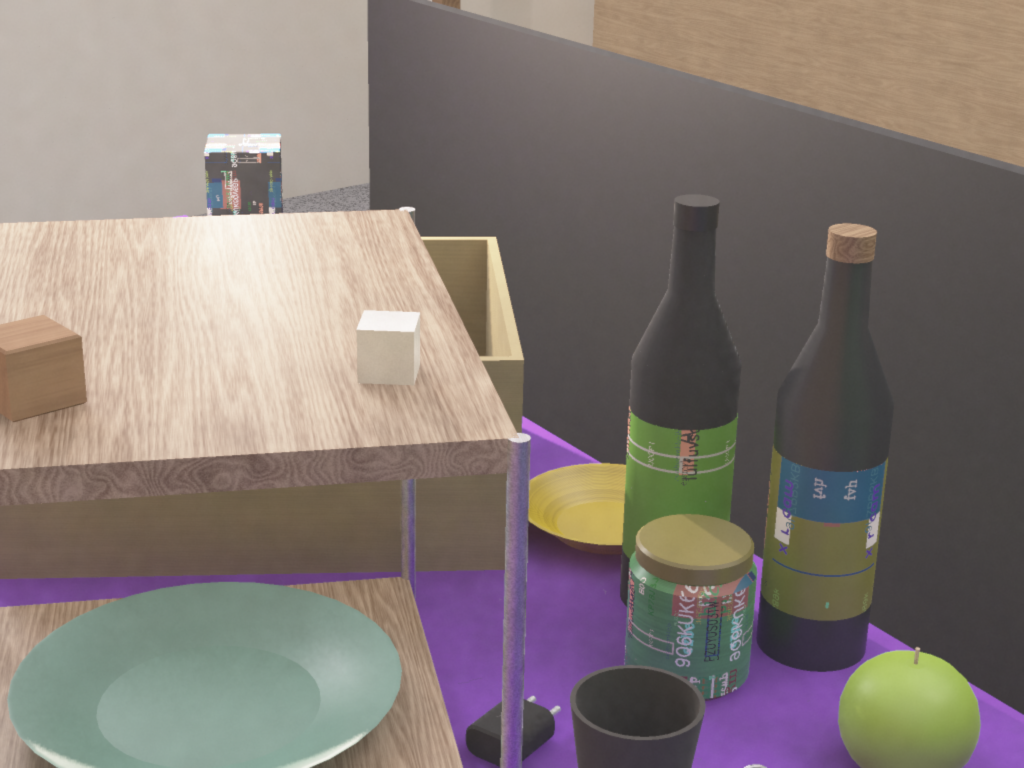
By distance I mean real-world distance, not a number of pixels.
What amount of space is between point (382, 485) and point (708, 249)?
0.988ft

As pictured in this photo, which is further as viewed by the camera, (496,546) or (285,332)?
(496,546)

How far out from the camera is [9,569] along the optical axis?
4.015 feet

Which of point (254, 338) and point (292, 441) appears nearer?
point (292, 441)

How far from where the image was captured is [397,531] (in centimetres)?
123.6

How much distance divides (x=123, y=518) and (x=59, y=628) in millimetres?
146

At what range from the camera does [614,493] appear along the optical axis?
1.363 meters

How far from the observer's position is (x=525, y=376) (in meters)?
2.024

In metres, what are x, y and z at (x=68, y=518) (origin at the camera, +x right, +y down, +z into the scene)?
(-0.323, 0.098, 1.212)

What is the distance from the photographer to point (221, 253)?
1006mm

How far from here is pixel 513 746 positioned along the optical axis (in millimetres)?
818

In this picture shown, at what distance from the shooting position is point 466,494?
1229 millimetres

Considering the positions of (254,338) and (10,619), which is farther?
(10,619)

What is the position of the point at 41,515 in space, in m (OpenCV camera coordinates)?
(-0.342, 0.096, 1.209)

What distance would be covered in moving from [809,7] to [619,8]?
2.633 ft

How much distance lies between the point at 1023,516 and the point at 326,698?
66.6 centimetres

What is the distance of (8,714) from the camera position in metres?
1.032
